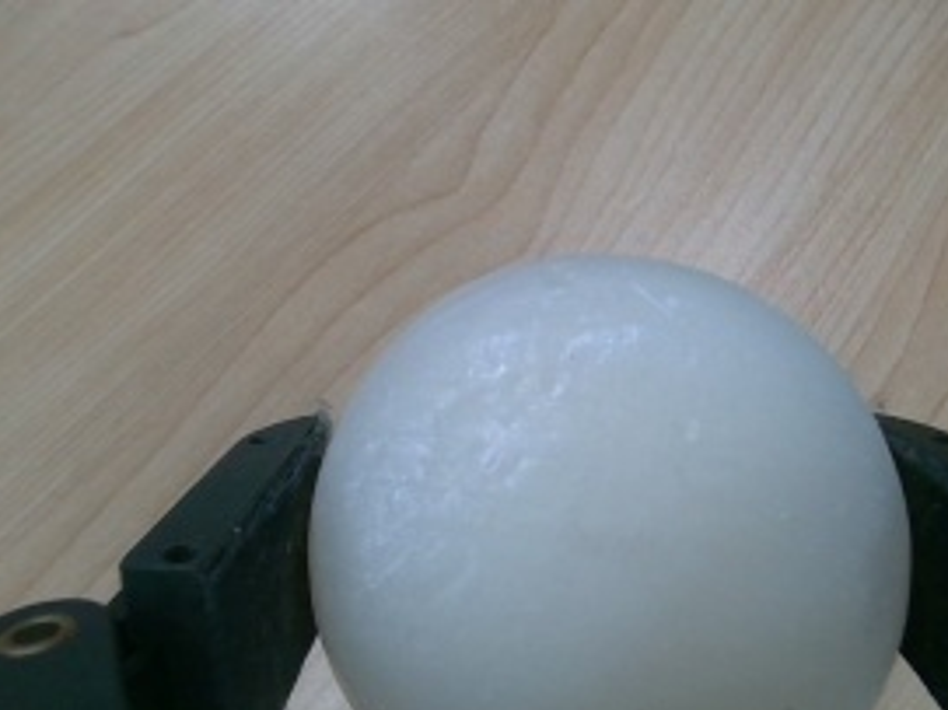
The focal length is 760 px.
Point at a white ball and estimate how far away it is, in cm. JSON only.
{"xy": [610, 550], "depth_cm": 7.0}
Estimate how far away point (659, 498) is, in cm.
7.1
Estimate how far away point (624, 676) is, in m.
0.069
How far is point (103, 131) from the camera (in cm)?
20.3
